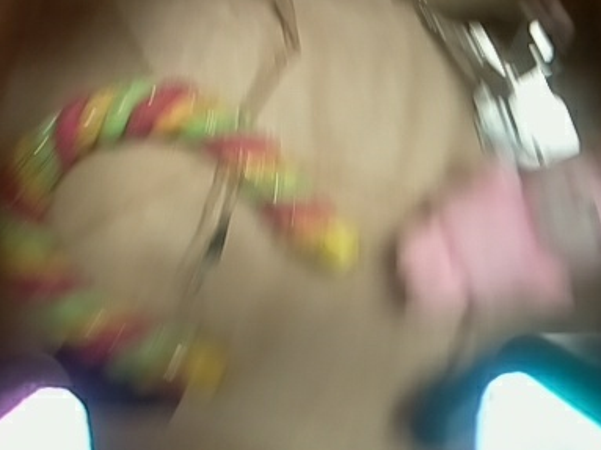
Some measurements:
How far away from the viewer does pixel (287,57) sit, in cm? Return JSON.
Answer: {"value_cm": 19.0}
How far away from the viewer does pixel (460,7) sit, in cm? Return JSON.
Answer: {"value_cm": 19.2}
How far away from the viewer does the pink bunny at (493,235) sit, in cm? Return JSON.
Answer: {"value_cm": 17.5}
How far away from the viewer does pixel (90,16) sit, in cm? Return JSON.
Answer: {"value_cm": 17.7}
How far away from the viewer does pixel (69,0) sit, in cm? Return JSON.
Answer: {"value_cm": 17.6}
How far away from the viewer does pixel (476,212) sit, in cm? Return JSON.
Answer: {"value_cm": 17.4}
